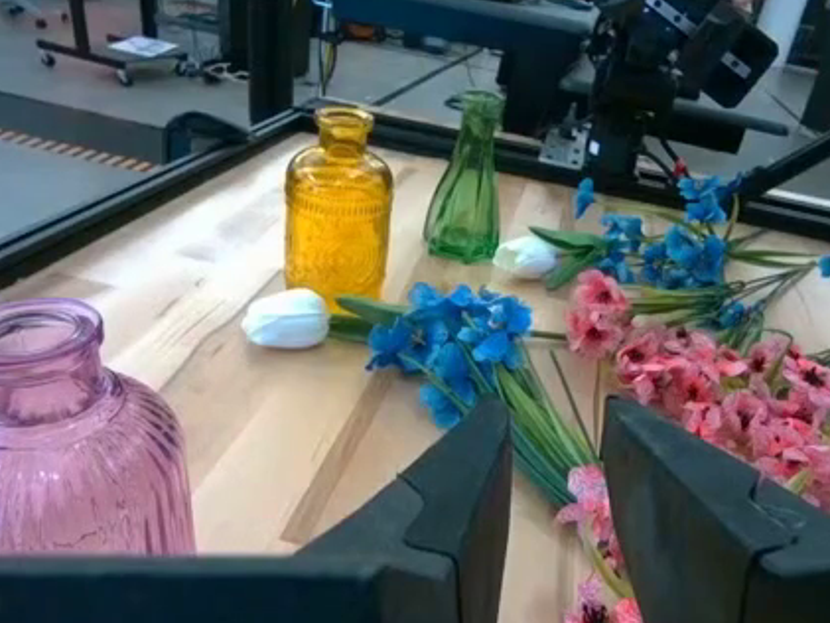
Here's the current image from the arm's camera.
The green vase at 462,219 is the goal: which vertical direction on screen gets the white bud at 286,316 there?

up

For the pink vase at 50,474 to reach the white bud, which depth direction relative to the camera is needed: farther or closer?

farther

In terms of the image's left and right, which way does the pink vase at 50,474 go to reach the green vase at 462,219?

right

